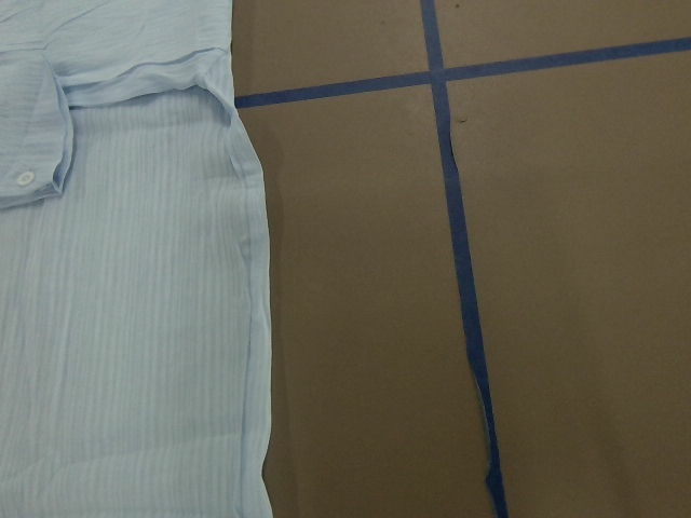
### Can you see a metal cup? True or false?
false

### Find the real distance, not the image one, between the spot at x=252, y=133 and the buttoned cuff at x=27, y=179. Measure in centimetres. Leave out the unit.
16.0

